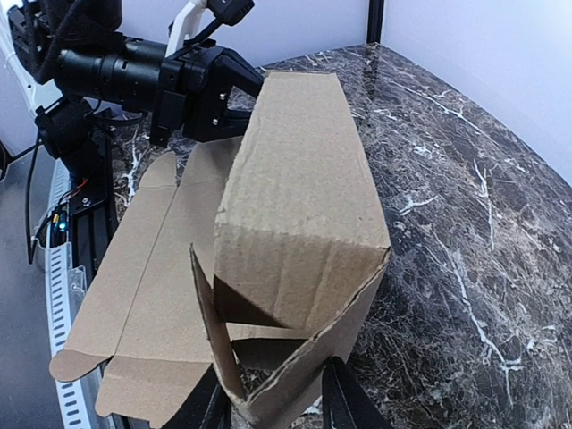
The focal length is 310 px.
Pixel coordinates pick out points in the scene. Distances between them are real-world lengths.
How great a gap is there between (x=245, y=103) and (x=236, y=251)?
449mm

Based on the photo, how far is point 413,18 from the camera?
0.599 meters

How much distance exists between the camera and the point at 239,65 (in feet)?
0.668

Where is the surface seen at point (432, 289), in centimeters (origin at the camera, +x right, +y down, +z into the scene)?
(17.2, 8.2, 30.4)

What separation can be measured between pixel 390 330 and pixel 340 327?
236 millimetres

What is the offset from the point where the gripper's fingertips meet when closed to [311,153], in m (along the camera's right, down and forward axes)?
(0.013, -0.075, 0.021)

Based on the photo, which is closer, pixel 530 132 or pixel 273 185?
pixel 273 185

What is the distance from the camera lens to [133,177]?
0.444m

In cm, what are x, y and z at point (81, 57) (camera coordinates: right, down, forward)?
(-14.8, -12.0, 17.9)

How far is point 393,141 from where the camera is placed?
45.4cm

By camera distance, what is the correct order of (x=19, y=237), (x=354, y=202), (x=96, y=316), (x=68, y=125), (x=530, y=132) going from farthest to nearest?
(x=530, y=132)
(x=19, y=237)
(x=68, y=125)
(x=96, y=316)
(x=354, y=202)

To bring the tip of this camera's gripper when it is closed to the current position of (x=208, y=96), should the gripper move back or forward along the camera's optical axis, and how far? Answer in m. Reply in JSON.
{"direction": "forward", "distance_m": 0.109}

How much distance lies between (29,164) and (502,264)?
85.7 cm

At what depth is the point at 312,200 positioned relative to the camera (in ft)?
0.307

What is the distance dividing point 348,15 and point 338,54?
147mm

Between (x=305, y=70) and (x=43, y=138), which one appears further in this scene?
(x=305, y=70)

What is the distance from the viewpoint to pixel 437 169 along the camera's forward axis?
1.356 feet

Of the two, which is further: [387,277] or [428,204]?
[428,204]

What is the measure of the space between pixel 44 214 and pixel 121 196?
0.152 metres

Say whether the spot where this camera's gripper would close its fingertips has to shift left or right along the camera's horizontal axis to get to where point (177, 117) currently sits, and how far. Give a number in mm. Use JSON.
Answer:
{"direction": "left", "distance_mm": 67}

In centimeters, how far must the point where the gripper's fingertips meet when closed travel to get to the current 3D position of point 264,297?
2.7

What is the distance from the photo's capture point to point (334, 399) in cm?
7.3

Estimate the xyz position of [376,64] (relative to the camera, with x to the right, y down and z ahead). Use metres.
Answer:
(0.230, -0.348, 0.626)

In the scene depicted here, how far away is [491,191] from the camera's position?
381 millimetres

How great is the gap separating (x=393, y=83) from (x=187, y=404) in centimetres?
65.5

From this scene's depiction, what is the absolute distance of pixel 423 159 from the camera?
0.426 metres

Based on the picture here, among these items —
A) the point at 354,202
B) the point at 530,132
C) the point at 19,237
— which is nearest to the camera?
the point at 354,202
